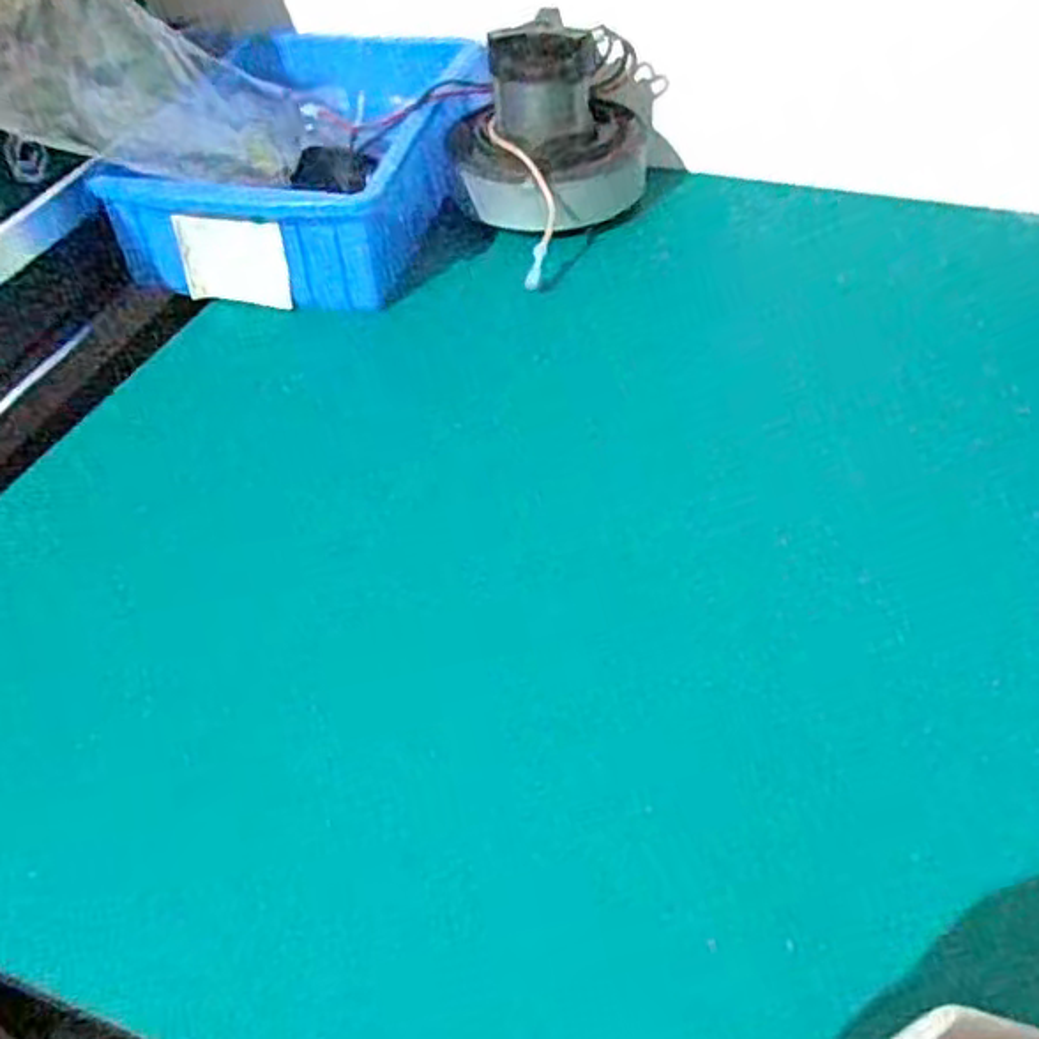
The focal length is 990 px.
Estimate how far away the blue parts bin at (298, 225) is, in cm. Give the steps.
Edge pixels: (88, 180), (455, 180)
Real size ~ 23.8 cm
Apparent size = 455 - 88 = 367 px
Distance from the camera = focal length * real size / apparent size = 990 * 23.8 / 367 = 64.2 cm
